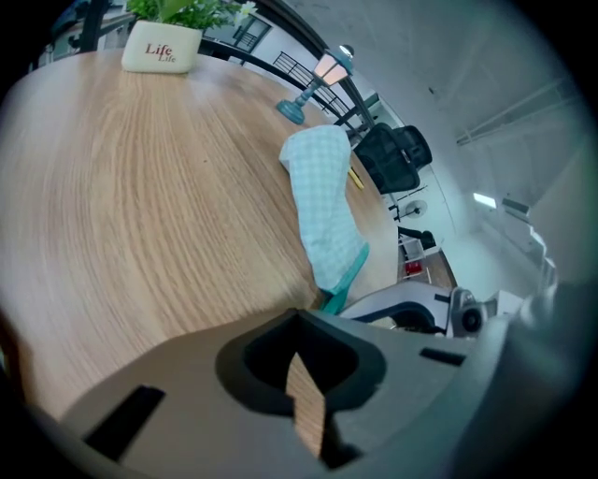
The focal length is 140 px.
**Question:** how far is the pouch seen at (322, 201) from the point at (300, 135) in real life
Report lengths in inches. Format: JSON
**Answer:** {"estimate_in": 3.1}

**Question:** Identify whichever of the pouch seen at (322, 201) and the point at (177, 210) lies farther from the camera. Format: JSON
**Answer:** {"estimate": "pouch seen at (322, 201)"}

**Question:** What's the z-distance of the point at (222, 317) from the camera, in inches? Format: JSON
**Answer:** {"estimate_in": 2.9}

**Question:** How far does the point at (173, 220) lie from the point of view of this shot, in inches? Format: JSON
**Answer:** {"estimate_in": 2.9}

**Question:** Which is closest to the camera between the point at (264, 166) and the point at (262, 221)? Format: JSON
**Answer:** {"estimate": "point at (262, 221)"}

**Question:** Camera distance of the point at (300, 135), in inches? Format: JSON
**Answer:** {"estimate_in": 5.2}

